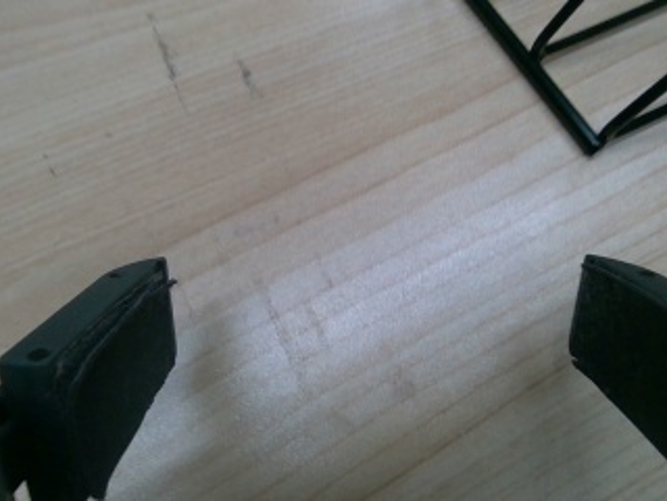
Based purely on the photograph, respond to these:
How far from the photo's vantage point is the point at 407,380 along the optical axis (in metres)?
0.111

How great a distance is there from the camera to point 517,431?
0.106 meters

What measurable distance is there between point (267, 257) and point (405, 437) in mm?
56

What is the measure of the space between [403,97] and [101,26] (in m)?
0.103

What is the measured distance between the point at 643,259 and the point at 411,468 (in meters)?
0.080

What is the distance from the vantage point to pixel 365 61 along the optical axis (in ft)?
0.464

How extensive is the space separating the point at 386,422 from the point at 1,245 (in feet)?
0.380

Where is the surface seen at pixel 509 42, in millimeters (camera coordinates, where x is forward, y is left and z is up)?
(140, -54, 64)

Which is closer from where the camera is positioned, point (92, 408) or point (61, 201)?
point (92, 408)

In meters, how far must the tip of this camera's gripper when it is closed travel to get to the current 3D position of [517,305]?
0.040

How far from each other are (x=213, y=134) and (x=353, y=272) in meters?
0.059

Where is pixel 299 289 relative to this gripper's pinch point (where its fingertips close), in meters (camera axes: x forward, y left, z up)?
(0.005, 0.016, -0.003)

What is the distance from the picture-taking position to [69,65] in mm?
143

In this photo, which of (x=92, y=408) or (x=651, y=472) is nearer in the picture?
(x=92, y=408)

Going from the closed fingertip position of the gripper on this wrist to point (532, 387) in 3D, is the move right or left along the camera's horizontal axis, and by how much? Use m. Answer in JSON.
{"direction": "right", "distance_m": 0.041}

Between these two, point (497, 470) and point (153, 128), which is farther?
point (153, 128)

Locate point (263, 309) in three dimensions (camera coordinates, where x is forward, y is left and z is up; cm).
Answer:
(11.7, 1.8, -1.5)

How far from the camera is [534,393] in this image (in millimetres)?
109

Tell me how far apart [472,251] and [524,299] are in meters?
0.018

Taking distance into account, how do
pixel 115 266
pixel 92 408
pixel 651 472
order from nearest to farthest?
pixel 92 408, pixel 651 472, pixel 115 266

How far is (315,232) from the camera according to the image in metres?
0.124

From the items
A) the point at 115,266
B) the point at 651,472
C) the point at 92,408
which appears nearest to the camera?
the point at 92,408

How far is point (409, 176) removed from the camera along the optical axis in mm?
128

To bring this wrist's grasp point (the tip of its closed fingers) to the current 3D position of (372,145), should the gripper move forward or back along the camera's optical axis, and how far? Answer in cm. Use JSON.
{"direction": "forward", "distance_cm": 1.8}

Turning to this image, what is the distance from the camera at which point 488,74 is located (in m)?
0.139

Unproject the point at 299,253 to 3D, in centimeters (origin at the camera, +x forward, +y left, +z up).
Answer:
(12.2, 0.9, -0.1)

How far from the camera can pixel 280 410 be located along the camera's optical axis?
0.110 metres
